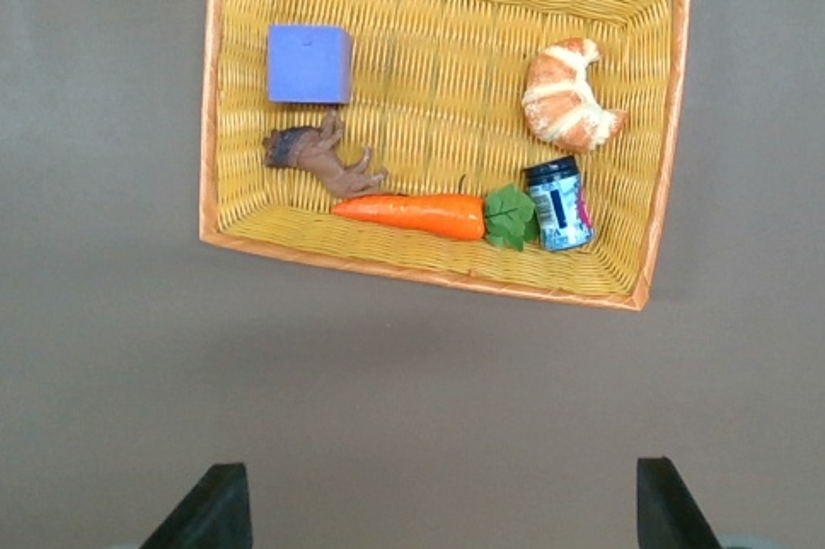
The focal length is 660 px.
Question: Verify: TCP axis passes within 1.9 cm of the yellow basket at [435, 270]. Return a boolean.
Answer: False

